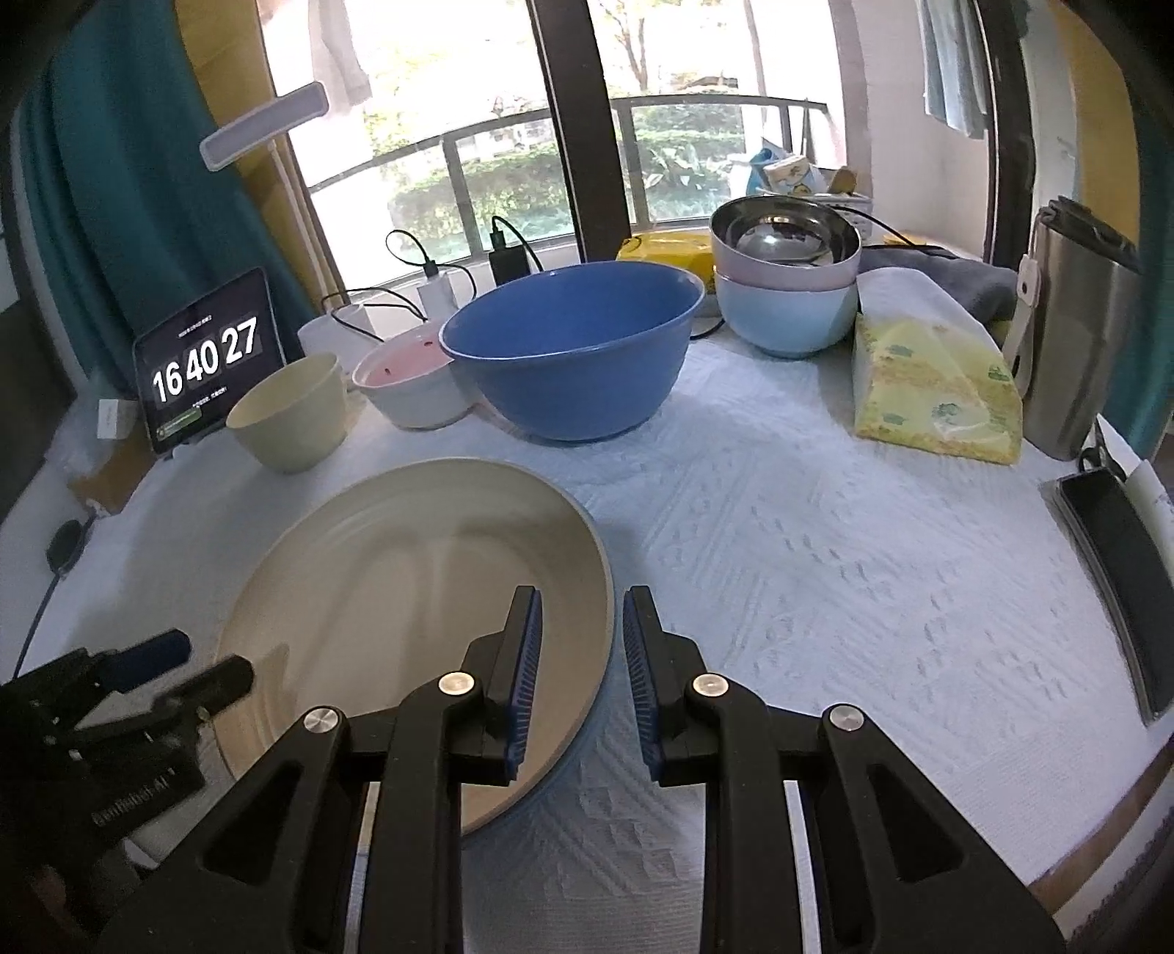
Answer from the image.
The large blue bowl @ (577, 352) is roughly 0.118 meters across.
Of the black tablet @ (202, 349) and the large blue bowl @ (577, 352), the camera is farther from the black tablet.
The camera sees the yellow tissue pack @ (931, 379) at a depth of 0.201 meters.
